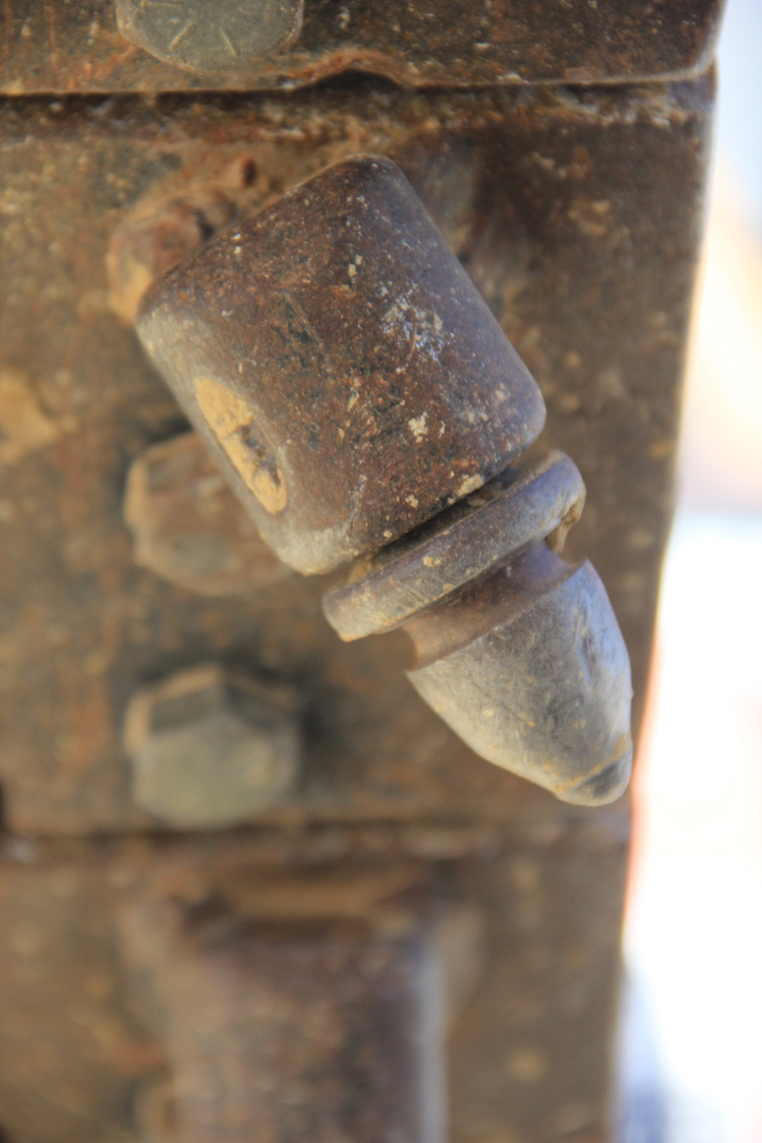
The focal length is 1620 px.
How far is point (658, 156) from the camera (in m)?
0.187
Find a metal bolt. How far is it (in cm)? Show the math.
Pixel: (389, 457)
Endpoints: (251, 219), (613, 795)
Apparent size = sqrt((613 - 251)**2 + (795 - 219)**2) = 680 px
Actual size ~ 6.7 cm
Depth = focal length * actual size / apparent size = 1620 * 6.7 / 680 = 16.0 cm
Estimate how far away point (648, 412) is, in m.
0.205
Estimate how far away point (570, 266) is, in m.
0.194
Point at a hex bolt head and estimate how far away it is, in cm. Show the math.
Pixel: (212, 747)
Endpoints: (129, 754), (299, 738)
Apparent size = sqrt((299 - 129)**2 + (754 - 738)**2) = 171 px
Actual size ~ 2.3 cm
Depth = focal length * actual size / apparent size = 1620 * 2.3 / 171 = 21.8 cm
